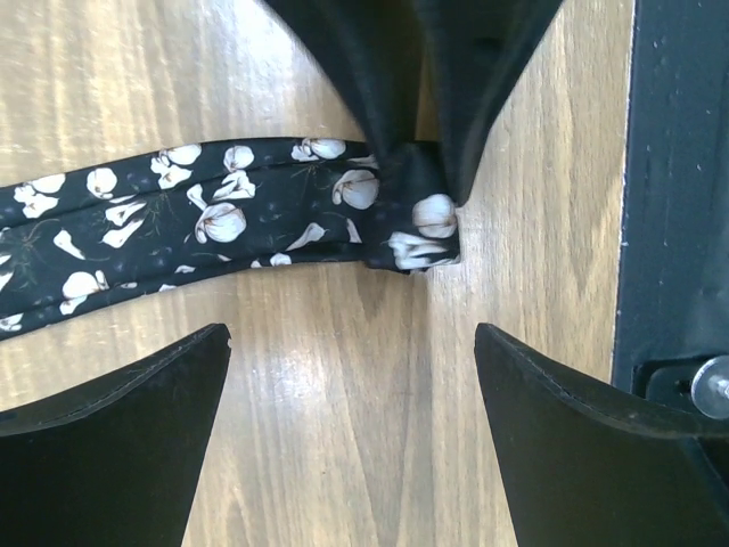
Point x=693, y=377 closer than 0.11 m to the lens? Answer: no
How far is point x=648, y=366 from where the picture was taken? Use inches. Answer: Estimated at 8.1 in.
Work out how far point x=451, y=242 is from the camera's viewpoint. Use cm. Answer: I'd say 15.1 cm.
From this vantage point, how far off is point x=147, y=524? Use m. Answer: Its depth is about 0.097 m.
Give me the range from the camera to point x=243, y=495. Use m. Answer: Maybe 0.208 m.
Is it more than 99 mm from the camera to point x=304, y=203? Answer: yes
